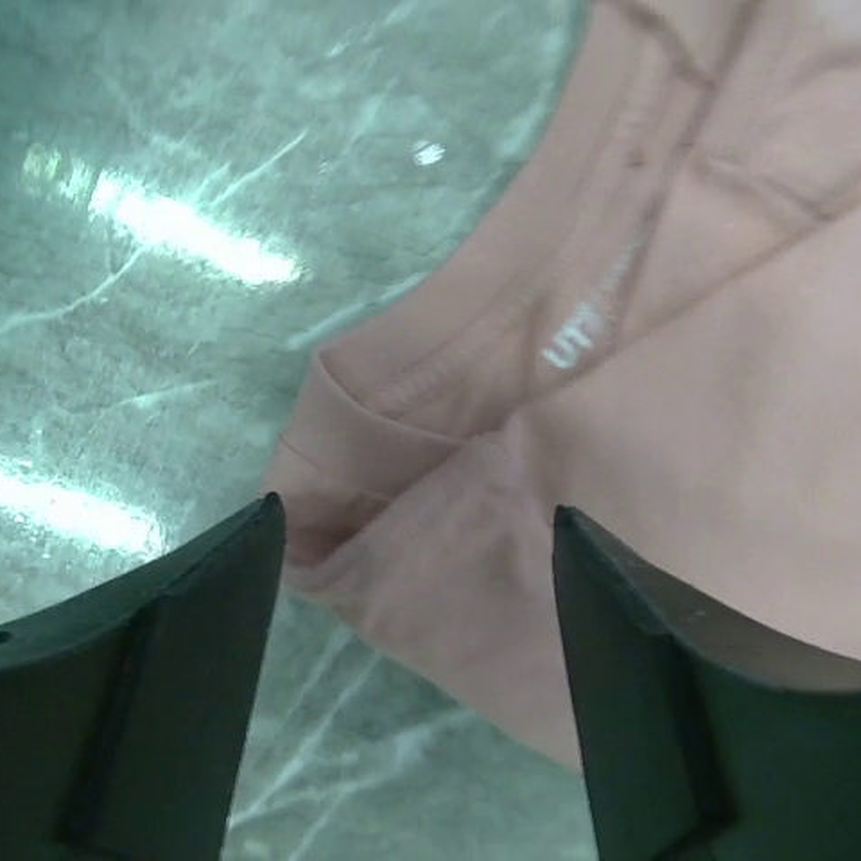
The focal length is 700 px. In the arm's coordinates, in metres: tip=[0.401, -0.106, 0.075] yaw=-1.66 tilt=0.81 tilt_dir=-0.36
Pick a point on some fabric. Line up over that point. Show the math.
Fabric: at (723, 330)
Where the gripper would land: (374, 476)
Gap right in the image ≈ 0.105 m
Gap up in the image ≈ 0.042 m
Image right, in the arm's axes = (cos(yaw), sin(yaw)) = (cos(-1.66), sin(-1.66)) = (-0.089, -0.996)
Image up, in the arm's axes = (-sin(yaw), cos(yaw)) = (0.996, -0.089)
Move = gap right × image right + gap up × image up = 0.105 × (-0.089, -0.996) + 0.042 × (0.996, -0.089) = (0.032, -0.108) m
Goal = tip + move = (0.401, -0.106) + (0.032, -0.108) = (0.433, -0.214) m
Length of the move = √(0.032² + (-0.108)²) = 0.113 m
Already lined up (within 0.02 m)? 0.113 ≥ 0.02, so no
